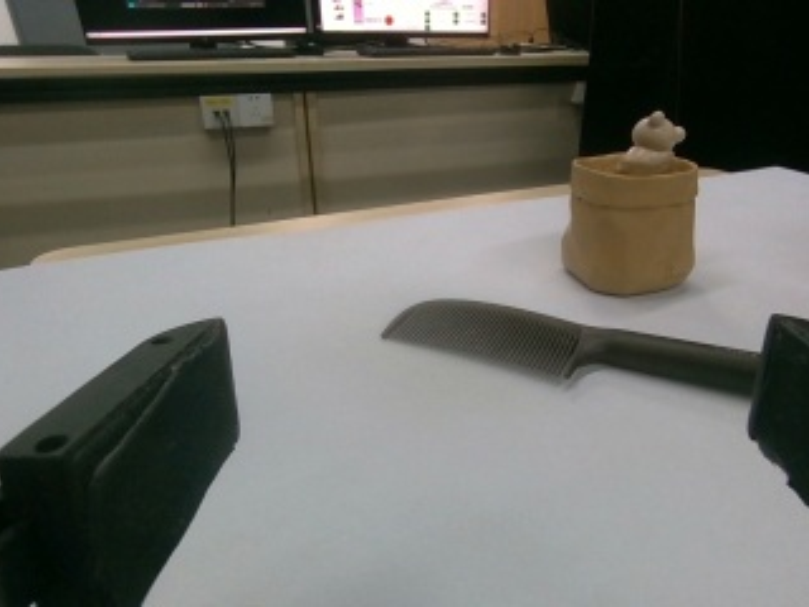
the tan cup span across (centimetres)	7.5
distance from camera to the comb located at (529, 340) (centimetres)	29.2
